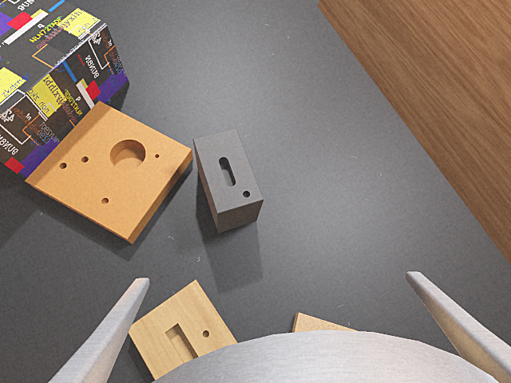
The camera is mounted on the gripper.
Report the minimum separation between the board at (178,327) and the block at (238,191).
0.05 metres
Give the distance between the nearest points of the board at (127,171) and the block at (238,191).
0.01 metres
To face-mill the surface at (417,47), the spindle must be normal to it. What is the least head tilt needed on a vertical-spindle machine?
90 degrees
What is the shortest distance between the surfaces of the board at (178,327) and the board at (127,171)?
0.06 metres
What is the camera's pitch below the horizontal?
67 degrees
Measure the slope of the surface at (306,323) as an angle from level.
0 degrees
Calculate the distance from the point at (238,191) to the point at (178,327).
0.12 metres
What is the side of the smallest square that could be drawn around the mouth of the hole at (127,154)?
0.03 metres
